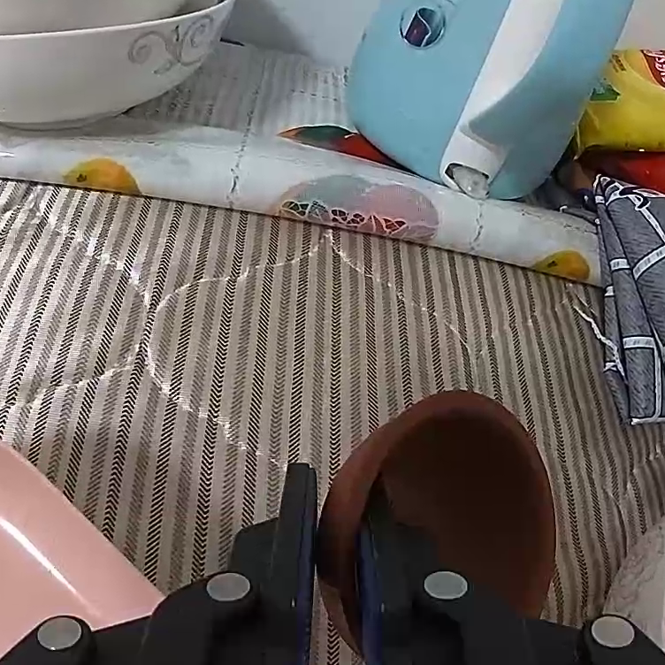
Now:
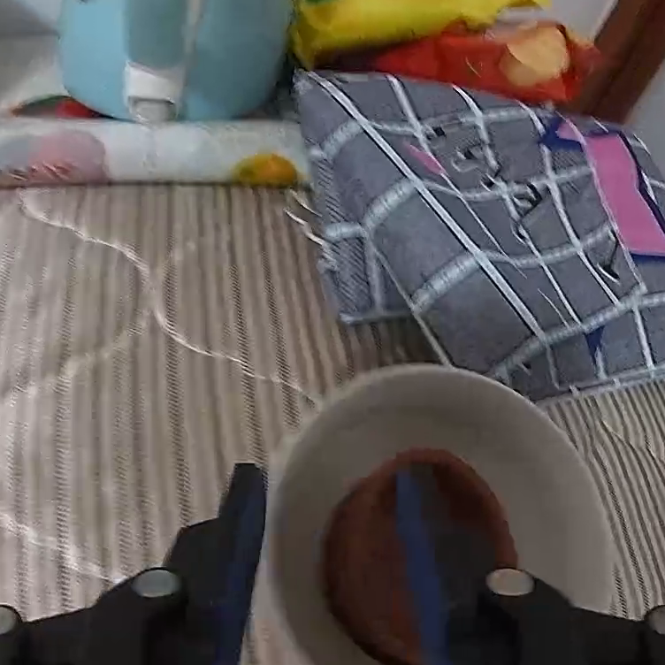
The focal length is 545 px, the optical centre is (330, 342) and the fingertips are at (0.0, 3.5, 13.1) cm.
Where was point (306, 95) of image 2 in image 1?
[619, 208]
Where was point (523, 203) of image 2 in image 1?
out of view
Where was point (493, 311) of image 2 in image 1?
out of view
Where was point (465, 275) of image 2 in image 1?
out of view
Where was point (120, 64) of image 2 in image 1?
[451, 127]
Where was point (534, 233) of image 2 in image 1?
out of view
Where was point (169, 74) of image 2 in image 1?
[497, 150]
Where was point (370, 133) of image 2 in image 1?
out of view
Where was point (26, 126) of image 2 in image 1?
[349, 167]
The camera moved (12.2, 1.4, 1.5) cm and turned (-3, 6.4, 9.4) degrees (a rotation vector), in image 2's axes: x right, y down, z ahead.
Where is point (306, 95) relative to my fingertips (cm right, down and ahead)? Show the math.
Same point in image 1: (619, 208)
Lens distortion: too large to triangulate
Depth ≈ 25.2 cm
Right of the camera ≈ -1.2 cm
Down from the camera ≈ -12.4 cm
From the fingertips = (right, down, depth) − fingertips = (-1.2, -12.4, 25.2) − (0.0, 3.5, 13.1) = (-1.2, -15.9, 12.1) cm
Between the fingers? no
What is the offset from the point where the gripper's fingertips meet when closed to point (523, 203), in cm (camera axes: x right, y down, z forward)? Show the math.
Same point in image 1: out of view, so can't triangulate
Depth ≈ 27.8 cm
Right of the camera ≈ 10.5 cm
Down from the camera ≈ -7.6 cm
From the fingertips = (right, down, depth) − fingertips = (10.5, -7.6, 27.8) − (0.0, 3.5, 13.1) = (10.5, -11.1, 14.7) cm
Between the fingers? no
